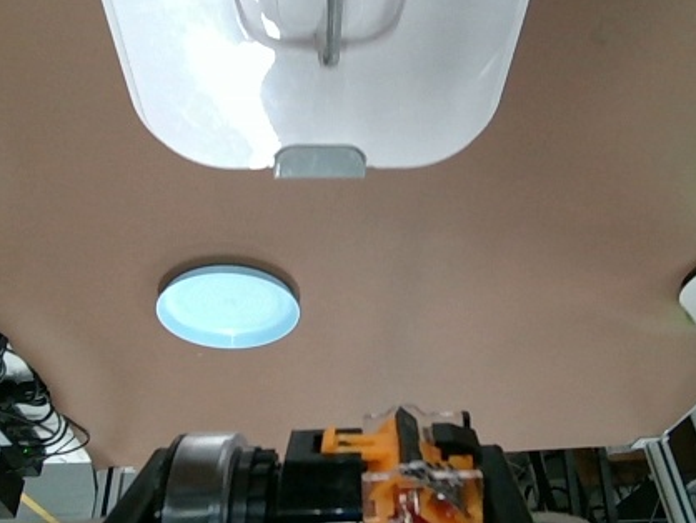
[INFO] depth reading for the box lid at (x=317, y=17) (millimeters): 360
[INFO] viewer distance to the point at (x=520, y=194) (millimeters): 729
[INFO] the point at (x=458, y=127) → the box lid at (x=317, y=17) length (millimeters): 132
